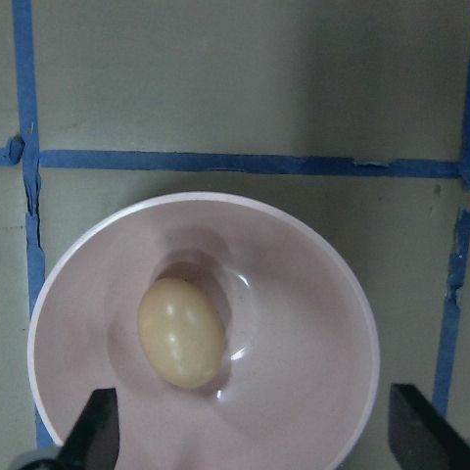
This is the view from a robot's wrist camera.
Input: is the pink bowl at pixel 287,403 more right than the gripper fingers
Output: yes
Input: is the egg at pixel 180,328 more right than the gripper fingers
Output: no
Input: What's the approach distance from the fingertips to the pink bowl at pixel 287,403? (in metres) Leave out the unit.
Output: 0.069
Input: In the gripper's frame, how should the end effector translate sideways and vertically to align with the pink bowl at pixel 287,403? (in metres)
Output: right by 0.025 and down by 0.036
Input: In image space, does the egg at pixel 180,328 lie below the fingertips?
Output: no
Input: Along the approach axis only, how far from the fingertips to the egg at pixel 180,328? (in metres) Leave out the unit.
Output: 0.064
